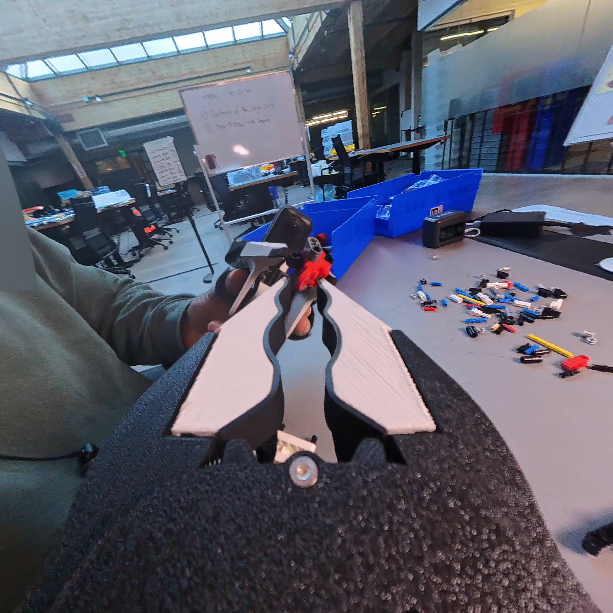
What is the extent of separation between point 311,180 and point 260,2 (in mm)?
3457

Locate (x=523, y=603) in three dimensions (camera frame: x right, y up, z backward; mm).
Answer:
(31, -43, -37)

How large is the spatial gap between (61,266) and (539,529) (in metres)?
0.453

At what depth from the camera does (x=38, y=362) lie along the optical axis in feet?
0.661

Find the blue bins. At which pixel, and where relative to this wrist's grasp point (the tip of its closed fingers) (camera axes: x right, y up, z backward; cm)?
(398, 205), offset (21.2, 21.8, -44.1)

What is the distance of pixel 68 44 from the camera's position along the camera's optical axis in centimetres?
336.9

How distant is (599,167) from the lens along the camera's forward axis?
3.145 m

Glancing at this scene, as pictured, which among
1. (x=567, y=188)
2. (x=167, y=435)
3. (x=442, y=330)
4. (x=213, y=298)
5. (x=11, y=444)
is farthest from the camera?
(x=567, y=188)

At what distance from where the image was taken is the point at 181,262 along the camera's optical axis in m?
3.400

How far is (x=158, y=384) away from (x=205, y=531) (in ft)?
0.141

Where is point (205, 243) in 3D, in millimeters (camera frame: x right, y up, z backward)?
(-1570, 977, -3984)

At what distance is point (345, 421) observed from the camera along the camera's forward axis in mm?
71

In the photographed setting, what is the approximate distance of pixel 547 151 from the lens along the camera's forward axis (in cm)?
367.3

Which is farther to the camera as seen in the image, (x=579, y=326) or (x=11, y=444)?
(x=579, y=326)

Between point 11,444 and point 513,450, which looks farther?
point 513,450

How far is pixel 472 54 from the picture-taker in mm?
4042

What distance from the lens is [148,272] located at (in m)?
3.340

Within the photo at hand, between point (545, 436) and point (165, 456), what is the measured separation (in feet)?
0.885
